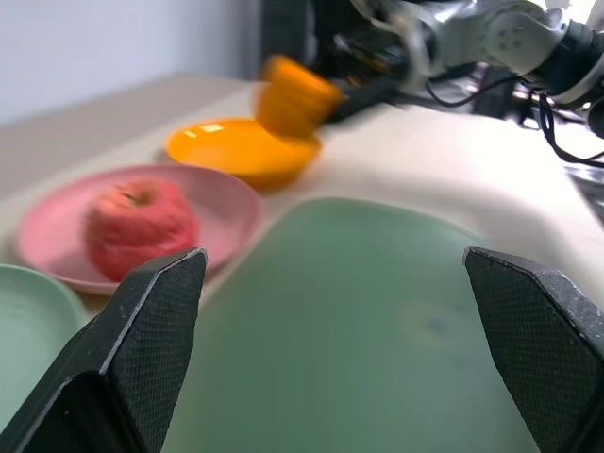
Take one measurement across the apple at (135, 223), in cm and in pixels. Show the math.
Actual size ≈ 7.5 cm
Edges: (86, 247), (186, 200)
Apparent size = √((186 - 86)² + (247 - 200)²) = 110 px
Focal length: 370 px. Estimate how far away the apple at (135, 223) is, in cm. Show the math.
Distance from the camera = focal length · actual size / apparent size = 370 · 7.5 / 110 = 25.2 cm
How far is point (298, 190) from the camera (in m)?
0.424
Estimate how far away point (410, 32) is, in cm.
30.0
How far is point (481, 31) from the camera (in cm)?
32.1
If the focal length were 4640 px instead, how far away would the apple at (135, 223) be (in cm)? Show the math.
Distance from the camera = focal length · actual size / apparent size = 4640 · 7.5 / 110 = 316.4 cm
